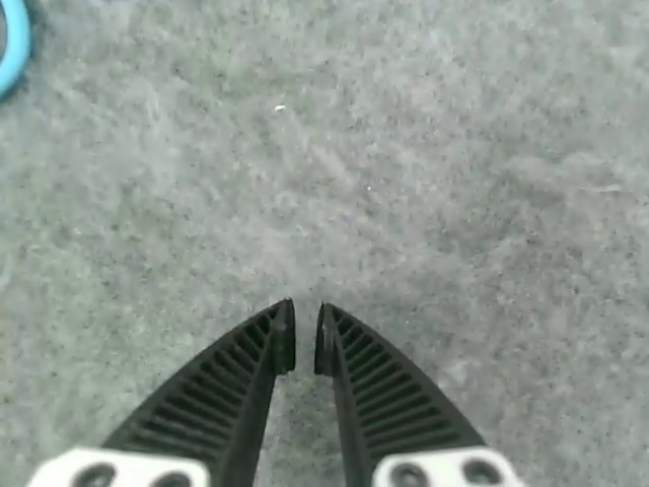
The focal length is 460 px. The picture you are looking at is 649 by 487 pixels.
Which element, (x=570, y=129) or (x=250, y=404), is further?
(x=570, y=129)

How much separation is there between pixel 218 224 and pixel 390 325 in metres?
0.06

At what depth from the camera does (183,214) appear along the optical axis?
0.442ft

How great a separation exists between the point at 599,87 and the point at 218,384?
0.16 meters

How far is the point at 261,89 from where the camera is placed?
14.1 cm

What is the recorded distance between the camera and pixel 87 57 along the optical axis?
0.441 ft

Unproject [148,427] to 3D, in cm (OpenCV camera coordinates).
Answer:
(-3.4, 3.3, 8.3)

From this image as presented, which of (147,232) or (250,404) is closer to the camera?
(250,404)

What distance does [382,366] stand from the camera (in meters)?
0.10

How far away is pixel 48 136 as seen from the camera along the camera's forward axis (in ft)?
0.43

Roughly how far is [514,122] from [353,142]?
0.06m

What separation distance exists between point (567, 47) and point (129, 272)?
0.528ft

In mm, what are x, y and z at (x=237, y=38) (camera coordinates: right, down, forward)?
(-30, -64, 142)

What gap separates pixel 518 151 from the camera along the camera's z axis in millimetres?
152

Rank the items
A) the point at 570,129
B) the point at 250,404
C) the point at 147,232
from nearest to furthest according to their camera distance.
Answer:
the point at 250,404
the point at 147,232
the point at 570,129

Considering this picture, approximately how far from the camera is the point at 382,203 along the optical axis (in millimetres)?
143

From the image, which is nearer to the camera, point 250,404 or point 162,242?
point 250,404

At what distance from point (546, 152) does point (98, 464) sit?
150mm

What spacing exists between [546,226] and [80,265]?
14.3 centimetres

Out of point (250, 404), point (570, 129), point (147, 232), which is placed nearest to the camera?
point (250, 404)

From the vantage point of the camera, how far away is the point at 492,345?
14.4 centimetres

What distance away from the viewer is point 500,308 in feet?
0.48

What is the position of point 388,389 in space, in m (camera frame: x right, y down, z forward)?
(0.011, 0.030, 0.096)
